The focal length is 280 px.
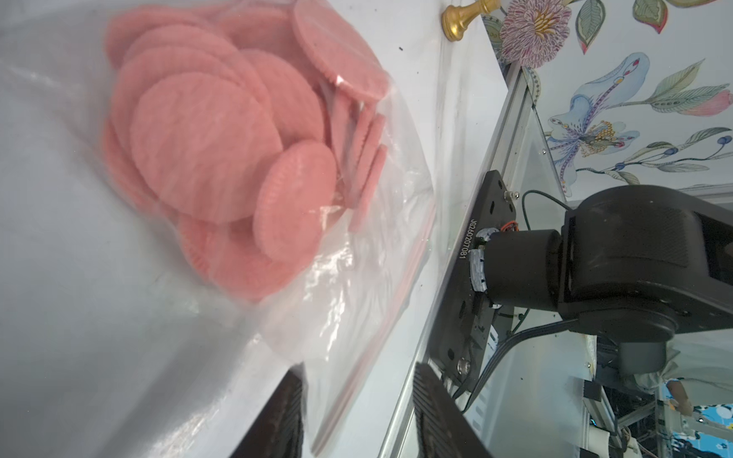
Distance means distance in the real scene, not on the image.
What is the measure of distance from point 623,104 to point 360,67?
0.482 meters

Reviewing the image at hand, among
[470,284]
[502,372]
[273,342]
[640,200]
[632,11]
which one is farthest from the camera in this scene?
[632,11]

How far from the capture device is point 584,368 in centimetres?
55.5

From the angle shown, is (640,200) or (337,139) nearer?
(337,139)

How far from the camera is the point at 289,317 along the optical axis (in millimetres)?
140

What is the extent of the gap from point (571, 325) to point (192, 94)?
9.47 inches

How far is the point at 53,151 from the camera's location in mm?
87

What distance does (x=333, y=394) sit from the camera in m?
0.157

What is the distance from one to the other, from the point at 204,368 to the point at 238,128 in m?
0.091

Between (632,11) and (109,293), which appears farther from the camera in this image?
(632,11)

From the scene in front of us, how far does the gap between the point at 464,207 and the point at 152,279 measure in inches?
9.50

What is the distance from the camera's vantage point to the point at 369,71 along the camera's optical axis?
10.6 centimetres

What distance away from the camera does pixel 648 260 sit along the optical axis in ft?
0.534

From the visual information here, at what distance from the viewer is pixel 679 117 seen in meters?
0.385

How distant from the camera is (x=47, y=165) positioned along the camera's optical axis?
8.6cm

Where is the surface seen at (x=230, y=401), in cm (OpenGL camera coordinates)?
(-5.7, -6.8, -12.0)

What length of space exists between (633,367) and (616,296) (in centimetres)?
6.6

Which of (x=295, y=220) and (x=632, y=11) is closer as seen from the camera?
(x=295, y=220)

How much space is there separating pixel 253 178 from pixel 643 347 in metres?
0.254

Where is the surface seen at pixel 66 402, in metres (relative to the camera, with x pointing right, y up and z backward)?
(-0.093, -0.050, -0.087)

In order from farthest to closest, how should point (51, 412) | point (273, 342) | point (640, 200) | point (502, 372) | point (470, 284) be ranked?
point (502, 372)
point (470, 284)
point (640, 200)
point (273, 342)
point (51, 412)

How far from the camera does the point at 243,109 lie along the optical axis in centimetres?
8.0

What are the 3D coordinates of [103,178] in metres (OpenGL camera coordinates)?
(-0.090, 0.016, -0.094)
